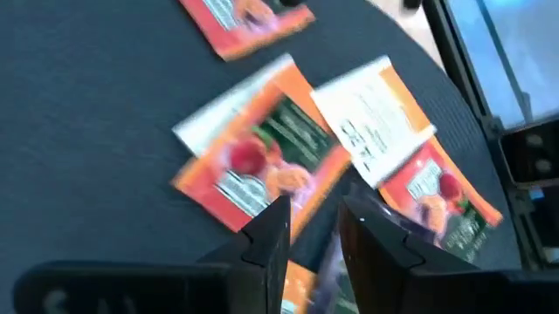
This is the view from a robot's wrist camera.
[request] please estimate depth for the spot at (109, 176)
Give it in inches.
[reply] About 5.3 inches.
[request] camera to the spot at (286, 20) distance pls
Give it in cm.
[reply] About 19.5 centimetres.
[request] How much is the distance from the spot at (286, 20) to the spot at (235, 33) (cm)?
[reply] About 4.1 centimetres.
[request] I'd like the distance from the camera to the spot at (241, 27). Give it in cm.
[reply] About 18.0 centimetres.
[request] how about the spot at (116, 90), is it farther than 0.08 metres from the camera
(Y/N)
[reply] Y.
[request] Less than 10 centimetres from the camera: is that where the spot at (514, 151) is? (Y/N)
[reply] N.
